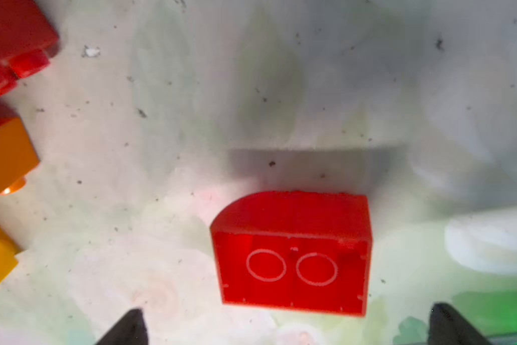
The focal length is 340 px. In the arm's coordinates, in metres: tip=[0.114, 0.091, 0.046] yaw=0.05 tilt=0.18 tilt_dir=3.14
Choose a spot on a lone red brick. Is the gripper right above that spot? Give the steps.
Lone red brick: pixel (293, 253)
Spot straight below the gripper: (288, 278)
Gap right in the picture ≈ 0.001 m
Gap up in the picture ≈ 0.009 m
Picture right, in the arm's axes = (cos(yaw), sin(yaw)) = (cos(0.05), sin(0.05)) = (0.999, 0.050)
Picture up, in the arm's axes = (-sin(yaw), cos(yaw)) = (-0.050, 0.999)
Move = gap right * picture right + gap up * picture up = 0.001 * (0.999, 0.050) + 0.009 * (-0.050, 0.999) = (0.001, 0.009) m
Goal = tip + move = (0.114, 0.091) + (0.001, 0.009) = (0.115, 0.100) m
Distance to move = sqrt(0.001^2 + 0.009^2) = 0.009 m
Lined up (within 0.02 m)? 0.009 < 0.02, so yes
